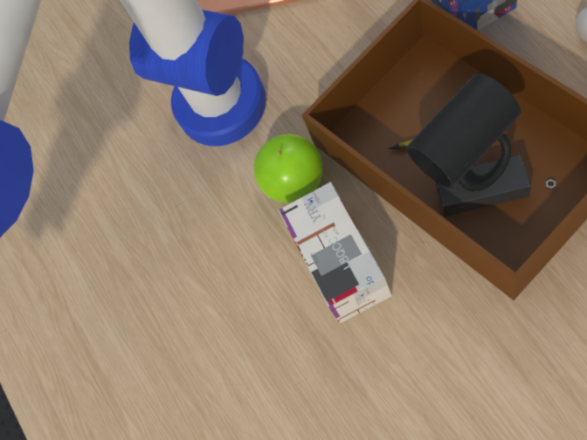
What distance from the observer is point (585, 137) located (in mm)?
896

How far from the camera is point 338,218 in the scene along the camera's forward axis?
855mm

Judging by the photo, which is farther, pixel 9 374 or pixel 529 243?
pixel 9 374

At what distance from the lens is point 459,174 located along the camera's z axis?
2.712 feet

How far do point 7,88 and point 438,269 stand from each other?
0.506 meters

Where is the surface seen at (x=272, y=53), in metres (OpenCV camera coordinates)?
(-0.027, -0.217, 1.038)

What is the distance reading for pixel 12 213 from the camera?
1.891ft

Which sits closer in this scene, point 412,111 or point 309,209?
point 309,209

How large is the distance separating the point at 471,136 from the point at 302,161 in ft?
0.618

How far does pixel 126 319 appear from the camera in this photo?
0.944m

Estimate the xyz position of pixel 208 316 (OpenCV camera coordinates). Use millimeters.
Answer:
(-99, 112, 924)

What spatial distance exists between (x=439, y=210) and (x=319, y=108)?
18.0 centimetres

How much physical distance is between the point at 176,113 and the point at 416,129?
296 millimetres

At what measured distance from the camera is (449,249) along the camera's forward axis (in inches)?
34.89

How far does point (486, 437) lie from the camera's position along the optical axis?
811 mm

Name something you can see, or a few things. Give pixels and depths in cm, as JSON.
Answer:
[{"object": "block", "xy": [490, 195], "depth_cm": 87.0}, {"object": "box", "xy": [334, 253], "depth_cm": 84.1}, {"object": "mug", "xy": [466, 134], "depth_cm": 81.6}]

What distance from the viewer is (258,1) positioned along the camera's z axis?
3.474 ft
